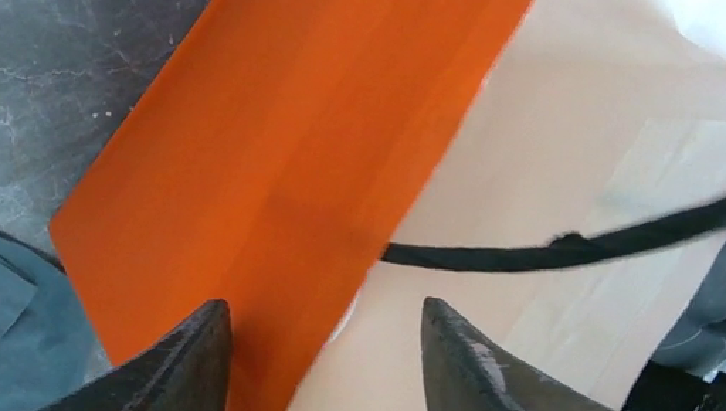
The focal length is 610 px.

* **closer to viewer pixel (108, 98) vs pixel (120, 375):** pixel (120, 375)
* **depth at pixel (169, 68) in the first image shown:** 33.3 cm
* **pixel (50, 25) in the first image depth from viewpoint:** 32.4 cm
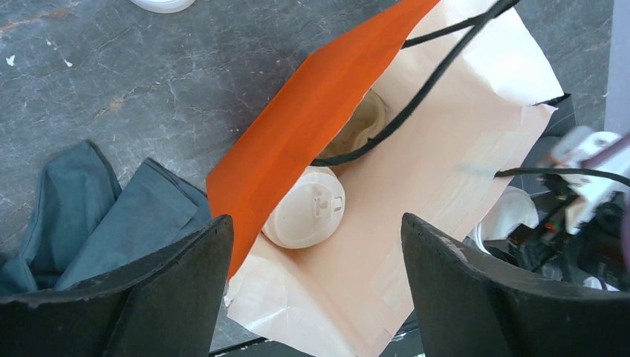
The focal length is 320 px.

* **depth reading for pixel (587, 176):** 24.5 cm
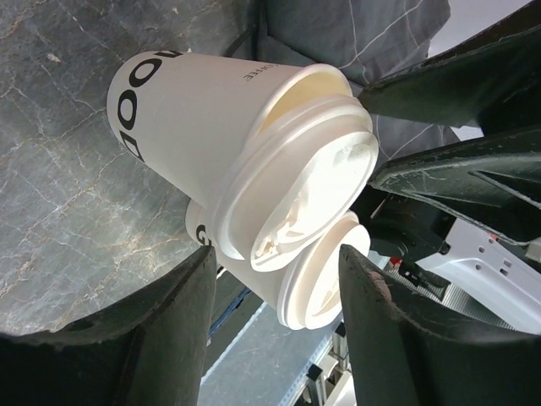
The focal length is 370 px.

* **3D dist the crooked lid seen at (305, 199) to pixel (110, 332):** 9.2 cm
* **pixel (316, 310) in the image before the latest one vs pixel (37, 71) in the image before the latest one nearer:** pixel (316, 310) in the image before the latest one
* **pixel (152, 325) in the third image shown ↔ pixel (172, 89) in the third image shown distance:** 11.9 cm
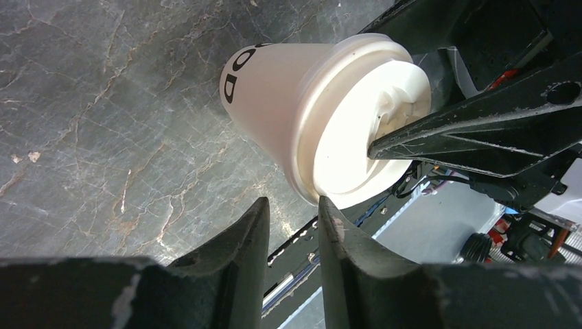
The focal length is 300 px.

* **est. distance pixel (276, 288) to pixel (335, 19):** 29.4 cm
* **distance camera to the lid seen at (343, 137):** 13.0 cm
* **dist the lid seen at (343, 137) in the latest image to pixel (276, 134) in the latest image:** 3.0 cm
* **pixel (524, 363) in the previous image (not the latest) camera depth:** 4.0 cm
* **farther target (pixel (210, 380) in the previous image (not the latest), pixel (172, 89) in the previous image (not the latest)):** pixel (210, 380) in the previous image (not the latest)
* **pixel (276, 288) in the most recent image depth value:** 35.3 cm
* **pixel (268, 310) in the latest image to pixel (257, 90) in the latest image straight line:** 29.0 cm
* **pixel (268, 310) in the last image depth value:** 35.2 cm
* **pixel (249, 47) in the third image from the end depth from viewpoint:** 39.2 cm
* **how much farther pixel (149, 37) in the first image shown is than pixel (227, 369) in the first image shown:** 21.7 cm
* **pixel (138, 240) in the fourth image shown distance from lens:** 22.3 cm
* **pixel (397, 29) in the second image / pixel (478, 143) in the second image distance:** 11.2 cm
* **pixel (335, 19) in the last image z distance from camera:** 24.7 cm
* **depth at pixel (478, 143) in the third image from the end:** 24.2 cm
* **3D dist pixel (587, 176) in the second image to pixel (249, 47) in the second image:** 36.4 cm
